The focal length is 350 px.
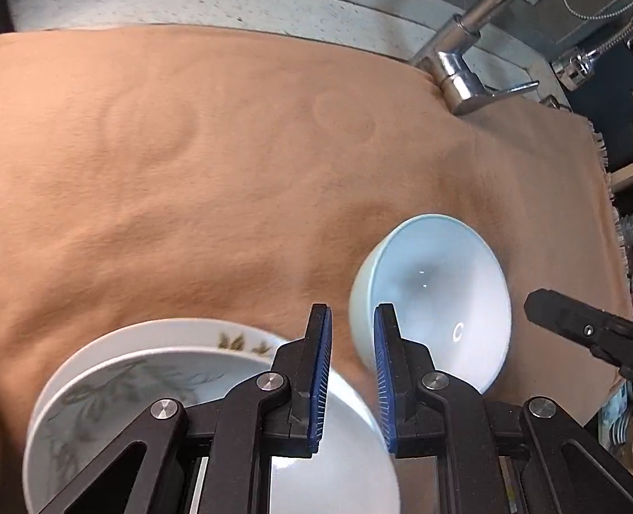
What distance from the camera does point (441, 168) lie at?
27.8cm

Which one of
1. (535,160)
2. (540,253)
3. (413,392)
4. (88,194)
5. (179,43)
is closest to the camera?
(413,392)

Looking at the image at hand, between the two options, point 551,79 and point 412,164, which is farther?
point 551,79

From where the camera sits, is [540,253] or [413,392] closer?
[413,392]

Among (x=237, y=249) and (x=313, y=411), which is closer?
(x=313, y=411)

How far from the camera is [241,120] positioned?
0.721 ft

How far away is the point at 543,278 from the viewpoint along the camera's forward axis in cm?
30.8

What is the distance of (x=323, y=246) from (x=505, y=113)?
0.299 m

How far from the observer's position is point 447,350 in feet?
0.686

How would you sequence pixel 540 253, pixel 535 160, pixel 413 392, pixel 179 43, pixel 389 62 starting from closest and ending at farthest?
pixel 413 392 < pixel 179 43 < pixel 389 62 < pixel 540 253 < pixel 535 160

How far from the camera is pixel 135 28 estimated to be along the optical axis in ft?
0.664

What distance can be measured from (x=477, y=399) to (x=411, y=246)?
0.430 feet

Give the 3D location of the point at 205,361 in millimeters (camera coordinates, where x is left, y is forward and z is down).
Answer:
(46, 136, 44)

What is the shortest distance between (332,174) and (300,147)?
2.9cm

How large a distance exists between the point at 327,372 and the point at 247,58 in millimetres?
237

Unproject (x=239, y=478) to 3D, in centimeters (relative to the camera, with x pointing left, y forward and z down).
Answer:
(1.5, 5.4, 4.1)

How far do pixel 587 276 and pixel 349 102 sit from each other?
36.9 cm

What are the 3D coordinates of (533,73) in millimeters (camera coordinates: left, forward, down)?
(-397, 487, -336)

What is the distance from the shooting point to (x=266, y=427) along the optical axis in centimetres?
7.4

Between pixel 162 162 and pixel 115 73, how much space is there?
0.276ft

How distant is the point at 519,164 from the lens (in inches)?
13.01

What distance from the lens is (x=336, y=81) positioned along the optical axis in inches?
10.26

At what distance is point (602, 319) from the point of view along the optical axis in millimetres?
123
